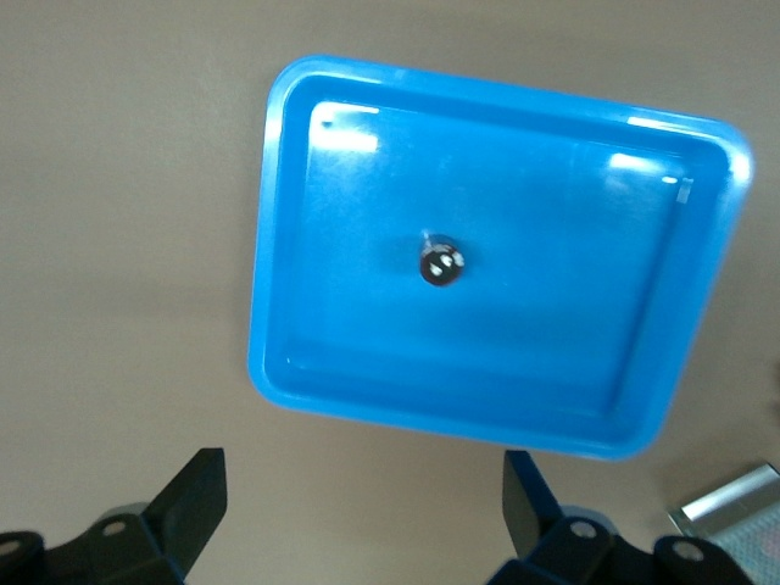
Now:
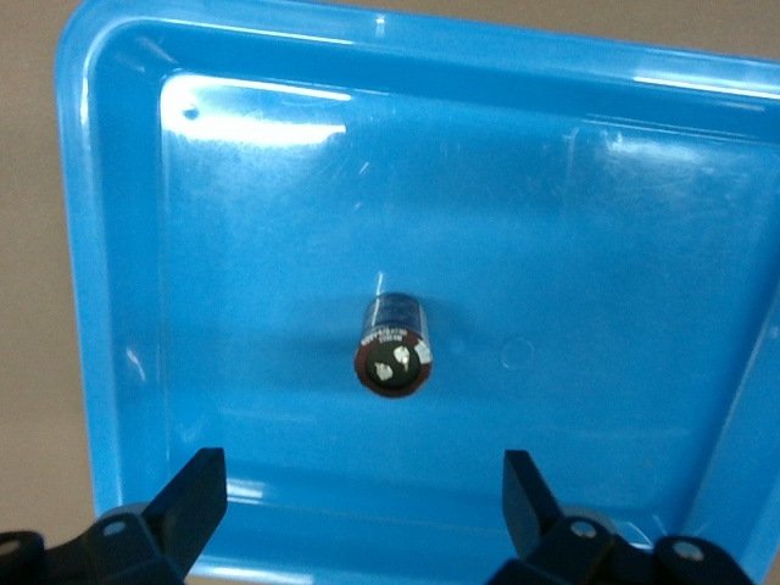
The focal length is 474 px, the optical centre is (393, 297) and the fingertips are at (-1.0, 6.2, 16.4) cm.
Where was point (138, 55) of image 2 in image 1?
[308, 91]
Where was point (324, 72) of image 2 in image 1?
[412, 105]
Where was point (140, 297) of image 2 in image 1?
[288, 230]
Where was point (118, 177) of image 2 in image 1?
[288, 157]
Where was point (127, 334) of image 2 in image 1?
[280, 251]
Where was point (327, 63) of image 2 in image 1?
[415, 101]
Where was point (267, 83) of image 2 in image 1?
[375, 109]
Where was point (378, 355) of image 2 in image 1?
[433, 260]
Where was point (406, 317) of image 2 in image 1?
[448, 242]
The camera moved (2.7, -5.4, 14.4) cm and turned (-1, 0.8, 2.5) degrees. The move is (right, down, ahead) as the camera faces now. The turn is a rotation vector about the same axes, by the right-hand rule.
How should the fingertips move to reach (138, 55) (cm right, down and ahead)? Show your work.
Same point in image 1: (308, 91)
Lens distortion: small
Without the rotation = (308, 91) rotated by (1, -0.8, -2.5) degrees = (291, 85)
Shift in x = 291 - 138 = 153 px
Pixels from centre = 291 - 393 = -102 px
Depth = (focal length × move right - pixels from centre × move ahead) / shift = (474 × 2.7 - (-102) × 14.4) / 153 = (1279.8 - (-1468.8)) / 153 = 2748.6 / 153 = 18.0 cm
Right of the camera ≈ -9.8 cm
Down from the camera ≈ -9.3 cm
Offset = (right, down, depth) - fingertips = (-9.8, -9.3, 18.0) - (-1.0, 6.2, 16.4) = (-8.8, -15.5, 1.6) cm
Between the fingers? no
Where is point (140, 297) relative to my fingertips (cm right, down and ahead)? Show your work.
Same point in image 1: (288, 230)
Lens distortion: small
Without the rotation = (288, 230) rotated by (1, -0.8, -2.5) degrees = (278, 226)
Shift in x = 278 - 140 = 138 px
Pixels from centre = 278 - 393 = -115 px
Depth = (focal length × move right - pixels from centre × move ahead) / shift = (474 × 2.7 - (-115) × 14.4) / 138 = (1279.8 - (-1656)) / 138 = 2935.8 / 138 = 21.3 cm
Right of the camera = (x - centre x) × depth / focal length = (140 - 393) × 21.3 / 474 = -11.4 cm
Down from the camera = (y - centre y) × depth / focal length = (297 - 297) × 21.3 / 474 = 0.0 cm
Offset = (right, down, depth) - fingertips = (-11.4, 0.0, 21.3) - (-1.0, 6.2, 16.4) = (-10.4, -6.2, 4.9) cm
Between the fingers? no
